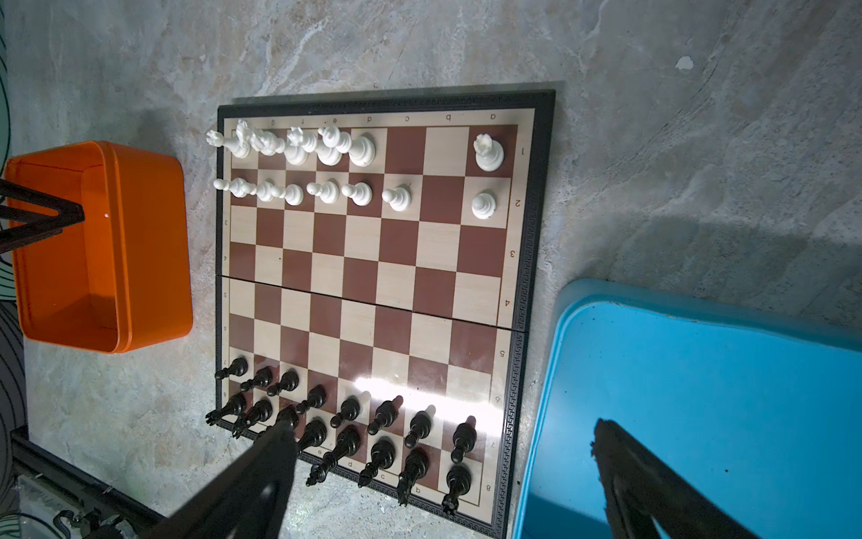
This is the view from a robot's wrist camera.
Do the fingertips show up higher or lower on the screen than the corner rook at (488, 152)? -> lower
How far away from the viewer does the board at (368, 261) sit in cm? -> 23.5
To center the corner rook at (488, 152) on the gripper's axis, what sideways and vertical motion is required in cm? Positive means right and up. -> (2.9, 6.3)
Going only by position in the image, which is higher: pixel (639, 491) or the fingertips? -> the fingertips
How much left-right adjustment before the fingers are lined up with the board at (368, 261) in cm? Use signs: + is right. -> -5.5
